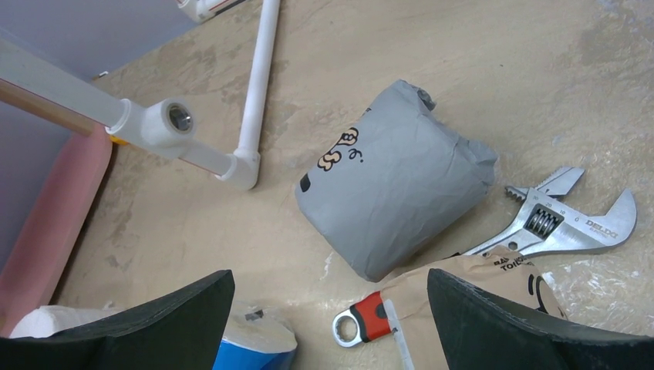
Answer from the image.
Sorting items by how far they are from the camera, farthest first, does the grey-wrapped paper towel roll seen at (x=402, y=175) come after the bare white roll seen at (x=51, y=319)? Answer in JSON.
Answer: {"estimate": "yes"}
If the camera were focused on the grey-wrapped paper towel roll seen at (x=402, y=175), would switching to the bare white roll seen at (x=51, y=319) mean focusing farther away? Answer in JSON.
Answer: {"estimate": "yes"}
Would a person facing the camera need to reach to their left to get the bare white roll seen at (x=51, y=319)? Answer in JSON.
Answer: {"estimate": "no"}
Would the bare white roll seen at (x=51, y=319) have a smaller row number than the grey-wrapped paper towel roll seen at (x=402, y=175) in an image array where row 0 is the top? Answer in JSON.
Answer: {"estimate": "no"}
